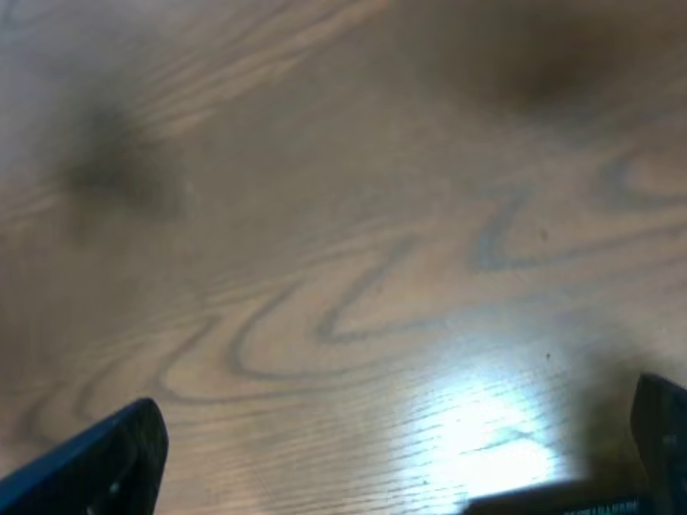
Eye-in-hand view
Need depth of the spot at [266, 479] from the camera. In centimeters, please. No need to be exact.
Roughly 40 cm.

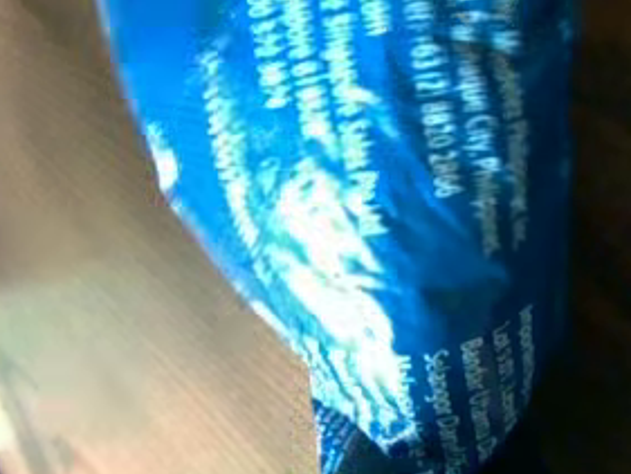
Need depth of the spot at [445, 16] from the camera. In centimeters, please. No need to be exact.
Roughly 6 cm.

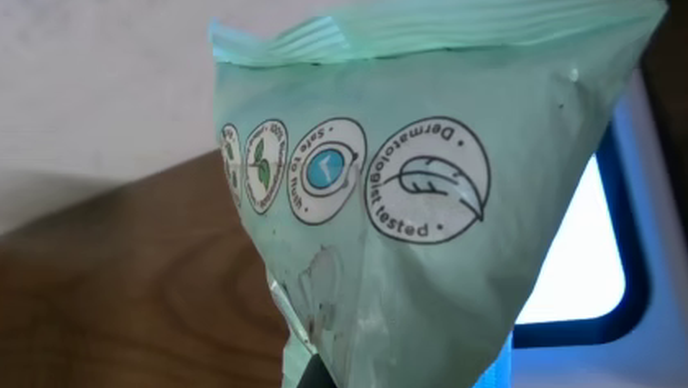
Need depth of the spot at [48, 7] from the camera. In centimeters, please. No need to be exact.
Roughly 26 cm.

